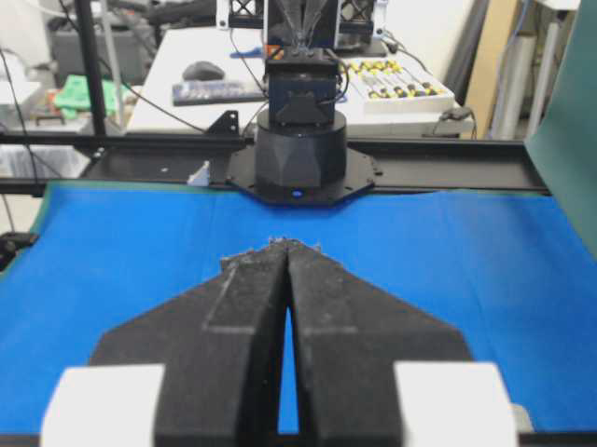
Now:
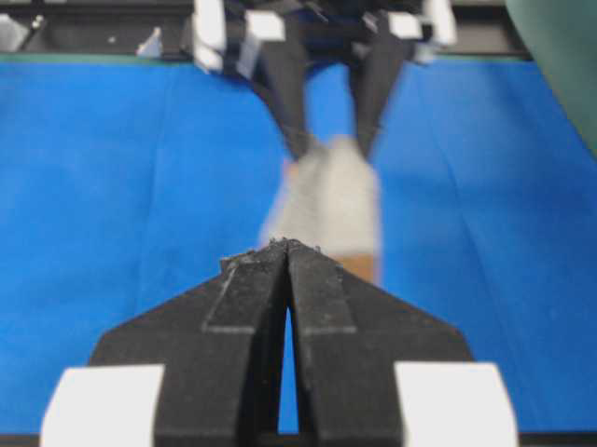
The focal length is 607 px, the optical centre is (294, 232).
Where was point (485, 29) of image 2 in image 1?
[505, 166]
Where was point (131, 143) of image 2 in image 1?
[179, 262]
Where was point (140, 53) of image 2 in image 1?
[190, 182]
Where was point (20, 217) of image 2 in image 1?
[76, 326]
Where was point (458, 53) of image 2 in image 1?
[479, 187]
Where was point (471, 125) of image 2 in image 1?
[494, 253]
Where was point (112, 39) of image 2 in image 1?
[165, 170]
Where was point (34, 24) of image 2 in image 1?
[96, 154]
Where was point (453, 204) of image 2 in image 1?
[479, 326]
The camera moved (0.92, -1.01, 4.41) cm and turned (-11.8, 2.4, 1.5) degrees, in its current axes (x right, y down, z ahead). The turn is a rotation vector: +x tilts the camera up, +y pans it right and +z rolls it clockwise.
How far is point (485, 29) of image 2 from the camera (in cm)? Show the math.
In image 1: (505, 166)
Lens distortion: small
Corrected for the turn = (505, 166) rotated by (11.8, -2.4, -1.5) degrees = (482, 31)
Disparity in x = 482 - 485 = -3 px, too small to triangulate
Depth ≈ 85.7 cm
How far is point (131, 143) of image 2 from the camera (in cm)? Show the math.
In image 1: (179, 262)
Lens distortion: small
Corrected for the turn = (179, 262) rotated by (11.8, -2.4, -1.5) degrees = (150, 139)
Disparity in x = 150 - 131 = 19 px
Pixels from centre = 150 - 294 = -144 px
Depth = (focal length · move right - pixels from centre · move ahead) / disparity = (607 · 0.92 - (-144) · 4.41) / 19 = (558.44 - (-635.04)) / 19 = 1193.48 / 19 = 62.8 cm
